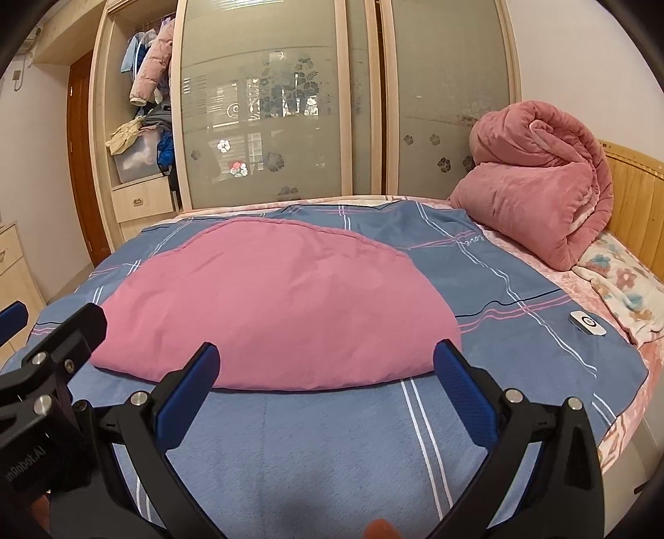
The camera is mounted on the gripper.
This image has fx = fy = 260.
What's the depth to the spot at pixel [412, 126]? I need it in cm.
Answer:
101.5 cm
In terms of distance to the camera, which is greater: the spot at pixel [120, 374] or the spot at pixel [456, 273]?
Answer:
the spot at pixel [456, 273]
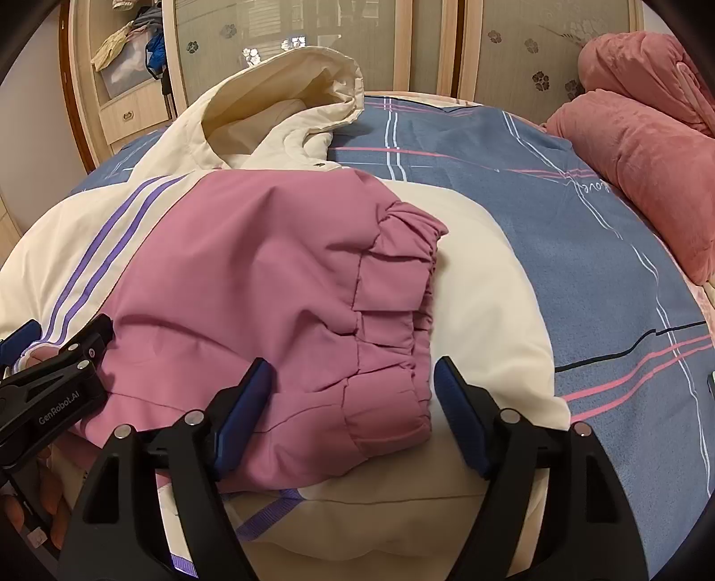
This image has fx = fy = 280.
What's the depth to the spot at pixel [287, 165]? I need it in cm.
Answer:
21.8 cm
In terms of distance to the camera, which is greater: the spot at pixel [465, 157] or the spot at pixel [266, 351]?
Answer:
the spot at pixel [465, 157]
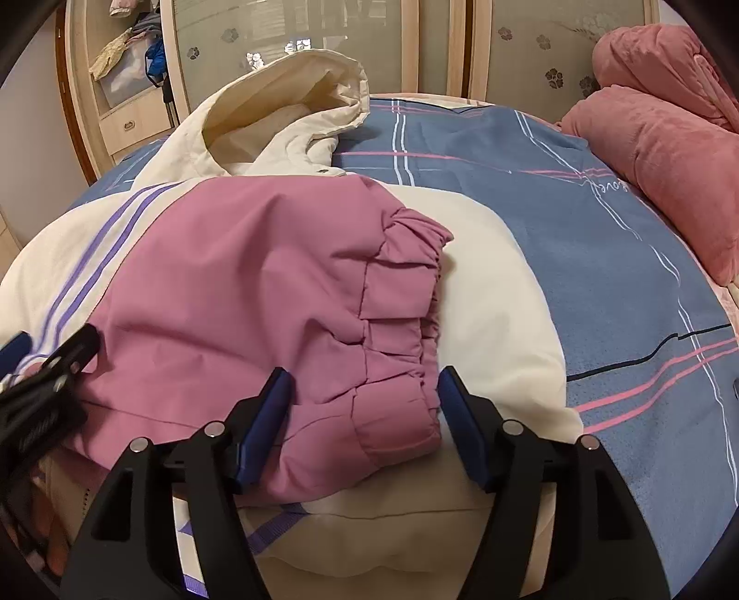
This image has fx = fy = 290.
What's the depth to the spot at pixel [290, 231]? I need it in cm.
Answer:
10.3 cm
